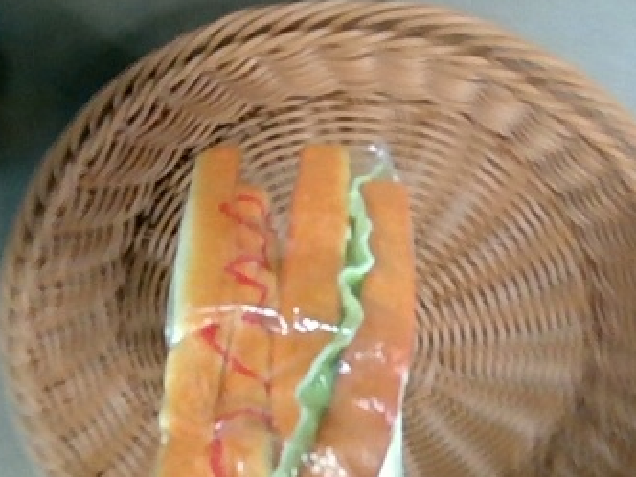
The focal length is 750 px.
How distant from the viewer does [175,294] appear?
13.6 centimetres

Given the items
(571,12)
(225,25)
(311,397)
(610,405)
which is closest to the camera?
(311,397)

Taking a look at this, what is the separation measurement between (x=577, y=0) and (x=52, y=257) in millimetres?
236

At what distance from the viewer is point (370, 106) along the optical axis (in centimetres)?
30.8

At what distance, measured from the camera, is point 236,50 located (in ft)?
0.862

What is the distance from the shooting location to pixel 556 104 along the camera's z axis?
0.258 meters

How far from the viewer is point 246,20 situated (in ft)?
0.859

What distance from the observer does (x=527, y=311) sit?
0.328m

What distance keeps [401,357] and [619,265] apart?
20.5cm

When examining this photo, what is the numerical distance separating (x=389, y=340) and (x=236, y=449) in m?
0.032

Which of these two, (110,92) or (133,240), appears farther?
(133,240)

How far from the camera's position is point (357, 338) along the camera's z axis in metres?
0.128

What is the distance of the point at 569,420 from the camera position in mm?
337

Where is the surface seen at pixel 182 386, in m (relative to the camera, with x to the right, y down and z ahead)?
(-0.022, 0.025, 0.125)

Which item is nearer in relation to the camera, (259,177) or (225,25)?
(225,25)

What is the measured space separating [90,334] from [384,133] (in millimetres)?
157

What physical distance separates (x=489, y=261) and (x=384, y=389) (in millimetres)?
209

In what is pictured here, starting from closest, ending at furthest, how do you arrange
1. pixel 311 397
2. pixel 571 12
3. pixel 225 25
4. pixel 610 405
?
pixel 311 397 → pixel 225 25 → pixel 571 12 → pixel 610 405

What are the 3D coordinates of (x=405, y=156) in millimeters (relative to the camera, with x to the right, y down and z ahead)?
(37, -35, 312)

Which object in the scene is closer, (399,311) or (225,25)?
(399,311)

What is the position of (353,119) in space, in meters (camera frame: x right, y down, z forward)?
(0.015, -0.050, 0.310)

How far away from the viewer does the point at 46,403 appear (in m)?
0.324

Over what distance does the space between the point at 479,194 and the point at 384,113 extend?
5.4cm
